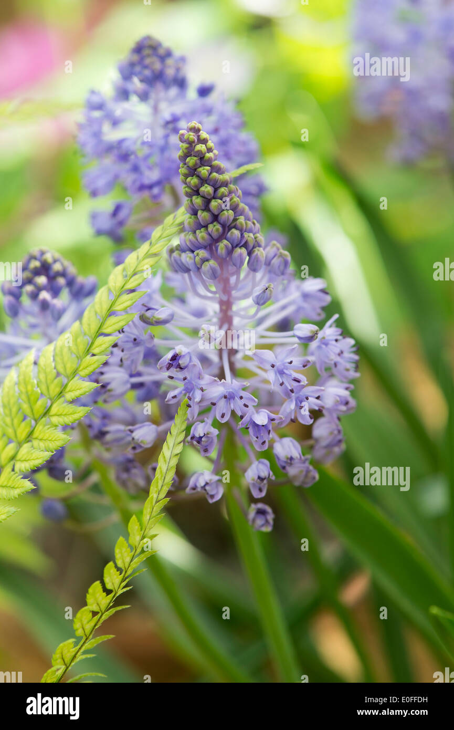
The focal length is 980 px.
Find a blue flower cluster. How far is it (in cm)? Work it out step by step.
Position in the image: (222, 353)
Endpoints: (198, 125), (257, 528)
Span in pixels = √((257 - 198)² + (528 - 125)²) = 407 px
True span ≈ 11.0 cm
Distance = focal length × true span / span in pixels = 980 × 11.0 / 407 = 26.5 cm
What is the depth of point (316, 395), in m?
0.260
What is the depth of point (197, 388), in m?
0.250
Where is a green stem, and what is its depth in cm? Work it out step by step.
Position in the image: (262, 583)
Endpoints: (227, 445), (293, 681)
Span in pixels = √((293 - 227)² + (681 - 445)²) = 245 px
True span ≈ 7.5 cm
Distance = focal length × true span / span in pixels = 980 × 7.5 / 245 = 30.0 cm
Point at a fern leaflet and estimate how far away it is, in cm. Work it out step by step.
Position in the image: (122, 561)
Endpoints: (58, 681), (185, 400)
Span in pixels = √((185 - 58)² + (681 - 400)²) = 308 px
True span ≈ 8.1 cm
Distance = focal length × true span / span in pixels = 980 × 8.1 / 308 = 25.8 cm
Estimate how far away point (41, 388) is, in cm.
25.6
